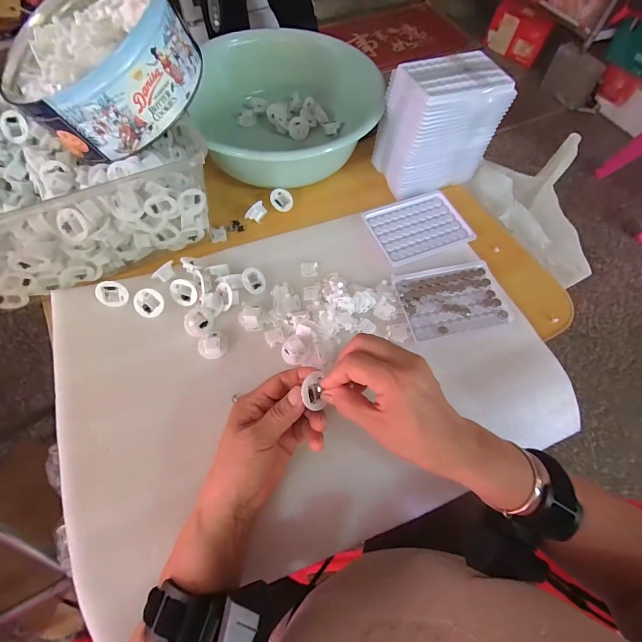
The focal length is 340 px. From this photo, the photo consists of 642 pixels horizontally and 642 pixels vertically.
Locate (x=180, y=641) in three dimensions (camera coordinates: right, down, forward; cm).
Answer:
(-10.0, 22.7, 23.9)

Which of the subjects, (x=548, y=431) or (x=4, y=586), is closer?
(x=548, y=431)

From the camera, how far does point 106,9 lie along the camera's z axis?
1.132 feet

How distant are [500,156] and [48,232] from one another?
6.712 ft

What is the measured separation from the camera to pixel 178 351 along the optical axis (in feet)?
1.255

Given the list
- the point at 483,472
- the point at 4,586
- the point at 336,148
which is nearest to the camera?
the point at 483,472

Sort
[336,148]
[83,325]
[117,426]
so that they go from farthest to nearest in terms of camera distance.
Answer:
[336,148] > [83,325] > [117,426]

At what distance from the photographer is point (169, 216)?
0.380m

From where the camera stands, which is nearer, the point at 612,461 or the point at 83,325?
the point at 83,325

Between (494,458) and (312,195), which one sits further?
(312,195)

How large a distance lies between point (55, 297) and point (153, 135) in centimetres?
21.2

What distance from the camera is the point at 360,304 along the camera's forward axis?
40.4cm

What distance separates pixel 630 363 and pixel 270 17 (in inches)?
78.75

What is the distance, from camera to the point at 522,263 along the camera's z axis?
46.1cm

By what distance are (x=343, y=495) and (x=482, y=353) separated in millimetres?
214

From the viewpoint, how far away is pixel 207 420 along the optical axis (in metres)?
0.346

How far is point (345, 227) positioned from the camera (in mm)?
461

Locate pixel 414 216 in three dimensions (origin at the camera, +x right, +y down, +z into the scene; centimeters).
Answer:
(13.2, -14.8, 47.7)

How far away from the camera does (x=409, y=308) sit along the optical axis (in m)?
0.404

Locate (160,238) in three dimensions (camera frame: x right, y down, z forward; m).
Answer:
(-0.194, -0.100, 0.409)

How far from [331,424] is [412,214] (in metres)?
0.317

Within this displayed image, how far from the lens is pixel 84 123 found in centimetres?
32.3

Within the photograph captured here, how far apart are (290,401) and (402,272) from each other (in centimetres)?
23.2
